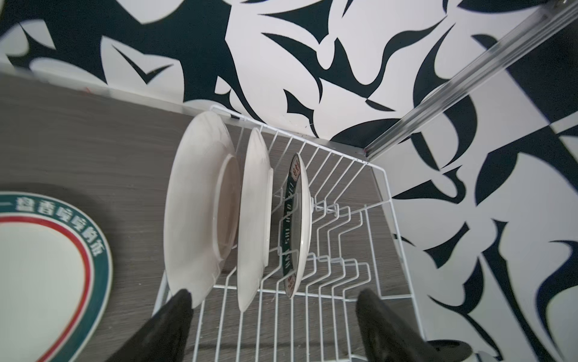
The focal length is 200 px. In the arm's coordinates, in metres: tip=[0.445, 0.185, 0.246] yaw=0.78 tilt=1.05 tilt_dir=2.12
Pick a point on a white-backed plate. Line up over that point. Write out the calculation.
White-backed plate: pixel (251, 259)
Spot straight below the gripper: (238, 307)
Offset right in the picture ≈ 0.003 m
Offset up in the picture ≈ 0.035 m
Picture right, in the arm's axes = (cos(yaw), sin(yaw)) = (cos(0.78), sin(0.78)) = (0.711, 0.703)
Picture up, in the arm's axes = (-sin(yaw), cos(yaw)) = (-0.703, 0.711)
Move = offset right × picture right + offset up × picture up = 0.003 × (0.711, 0.703) + 0.035 × (-0.703, 0.711) = (-0.022, 0.027) m
Target = tip + move = (0.445, 0.185) + (-0.022, 0.027) = (0.423, 0.212) m
Distance to move = √((-0.022)² + 0.027²) = 0.035 m
Lined up already (within 0.02 m)? 0.035 ≥ 0.02, so no
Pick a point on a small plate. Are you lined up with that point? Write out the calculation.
Small plate: pixel (55, 252)
Spot straight below the gripper: (238, 307)
Offset right in the picture ≈ -0.194 m
Offset up in the picture ≈ 0.050 m
Picture right, in the arm's axes = (cos(yaw), sin(yaw)) = (cos(0.78), sin(0.78)) = (0.711, 0.703)
Picture up, in the arm's axes = (-sin(yaw), cos(yaw)) = (-0.703, 0.711)
Move = offset right × picture right + offset up × picture up = -0.194 × (0.711, 0.703) + 0.050 × (-0.703, 0.711) = (-0.173, -0.101) m
Target = tip + move = (0.445, 0.185) + (-0.173, -0.101) = (0.272, 0.084) m
Distance to move = √((-0.173)² + (-0.101)²) = 0.200 m
Lined up (within 0.02 m)? 0.200 ≥ 0.02, so no
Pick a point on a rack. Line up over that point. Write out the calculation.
Rack: pixel (330, 294)
Spot straight below the gripper: (238, 307)
Offset right in the picture ≈ 0.188 m
Offset up in the picture ≈ 0.024 m
Picture right, in the arm's axes = (cos(yaw), sin(yaw)) = (cos(0.78), sin(0.78)) = (0.711, 0.703)
Picture up, in the arm's axes = (-sin(yaw), cos(yaw)) = (-0.703, 0.711)
Move = offset right × picture right + offset up × picture up = 0.188 × (0.711, 0.703) + 0.024 × (-0.703, 0.711) = (0.117, 0.149) m
Target = tip + move = (0.445, 0.185) + (0.117, 0.149) = (0.562, 0.334) m
Distance to move = √(0.117² + 0.149²) = 0.189 m
Lined up already (within 0.02 m)? 0.189 ≥ 0.02, so no
